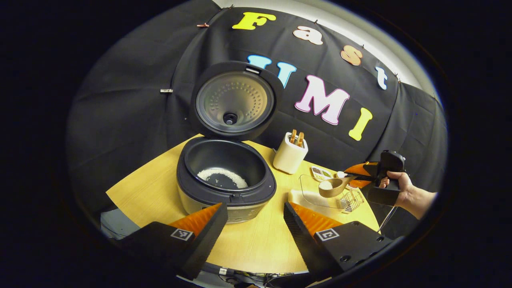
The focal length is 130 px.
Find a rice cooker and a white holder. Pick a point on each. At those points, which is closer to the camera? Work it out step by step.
Rice cooker: pixel (225, 175), depth ≈ 37.1 cm
White holder: pixel (290, 154), depth ≈ 55.3 cm
Depths: 37.1 < 55.3
Closer: rice cooker
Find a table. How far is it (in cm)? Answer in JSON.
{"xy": [256, 243], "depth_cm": 23.1}
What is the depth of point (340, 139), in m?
0.812
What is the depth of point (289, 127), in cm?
82.0
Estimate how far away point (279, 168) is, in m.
0.592
